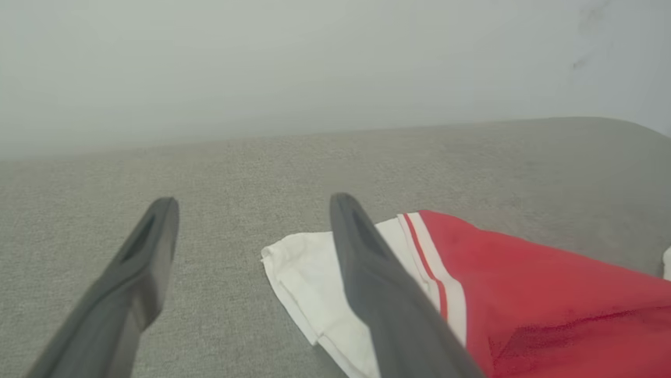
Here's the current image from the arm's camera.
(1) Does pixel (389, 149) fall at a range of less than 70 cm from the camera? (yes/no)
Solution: Yes.
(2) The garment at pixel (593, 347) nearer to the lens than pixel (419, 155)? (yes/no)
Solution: Yes.
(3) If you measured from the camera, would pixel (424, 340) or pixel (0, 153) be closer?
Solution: pixel (424, 340)
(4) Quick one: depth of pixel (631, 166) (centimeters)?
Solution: 49.2
